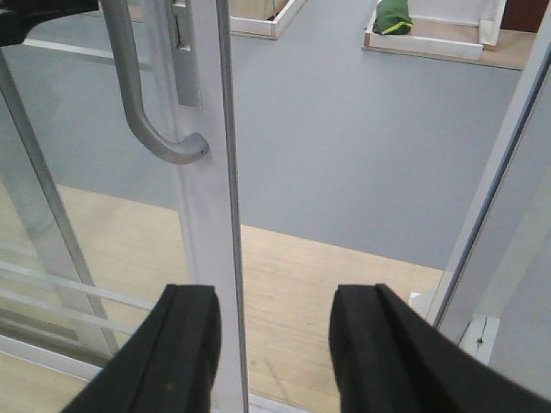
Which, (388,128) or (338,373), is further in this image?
(388,128)

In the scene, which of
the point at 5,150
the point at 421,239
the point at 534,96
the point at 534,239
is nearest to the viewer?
the point at 534,96

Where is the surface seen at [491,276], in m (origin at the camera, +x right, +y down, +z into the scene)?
(0.238, 0.077, 0.506)

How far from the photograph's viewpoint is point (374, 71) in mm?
2320

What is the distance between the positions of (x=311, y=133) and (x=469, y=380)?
1.851 m

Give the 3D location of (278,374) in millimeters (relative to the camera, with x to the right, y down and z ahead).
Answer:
(8, 395, 1081)

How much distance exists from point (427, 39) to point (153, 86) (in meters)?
2.296

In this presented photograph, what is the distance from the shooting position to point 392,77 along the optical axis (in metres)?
2.271

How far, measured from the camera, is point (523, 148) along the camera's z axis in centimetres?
39.4

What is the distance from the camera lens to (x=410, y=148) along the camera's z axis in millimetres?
1827

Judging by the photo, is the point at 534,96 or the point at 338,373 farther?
the point at 534,96

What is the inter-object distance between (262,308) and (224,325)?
1.482 feet

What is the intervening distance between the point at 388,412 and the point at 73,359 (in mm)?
1116

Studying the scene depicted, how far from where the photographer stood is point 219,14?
0.419 metres

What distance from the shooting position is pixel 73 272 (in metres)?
0.837

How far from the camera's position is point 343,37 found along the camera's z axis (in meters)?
2.639

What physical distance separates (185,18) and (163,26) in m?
0.029

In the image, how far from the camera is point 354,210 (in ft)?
5.067

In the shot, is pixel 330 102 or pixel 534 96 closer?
pixel 534 96

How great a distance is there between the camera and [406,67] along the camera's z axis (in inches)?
92.49

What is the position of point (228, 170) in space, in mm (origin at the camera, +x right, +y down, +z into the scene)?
(-57, -44, 546)

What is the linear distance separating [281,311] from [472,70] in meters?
1.790

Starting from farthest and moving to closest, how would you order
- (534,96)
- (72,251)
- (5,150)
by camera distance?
(72,251) > (5,150) > (534,96)
